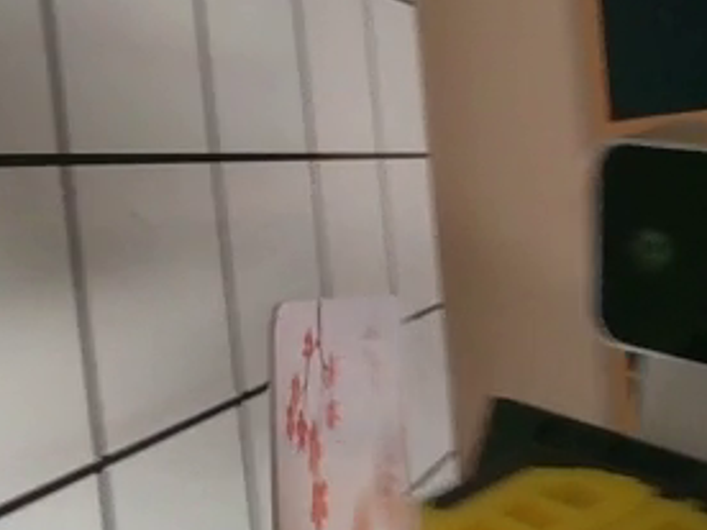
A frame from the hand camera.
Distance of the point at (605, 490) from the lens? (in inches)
6.9 in
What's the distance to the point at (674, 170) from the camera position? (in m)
0.186 m
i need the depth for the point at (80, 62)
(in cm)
33.0 cm
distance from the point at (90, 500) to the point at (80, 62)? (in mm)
143 mm
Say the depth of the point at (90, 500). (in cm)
31.8 cm
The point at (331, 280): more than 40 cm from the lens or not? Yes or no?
yes
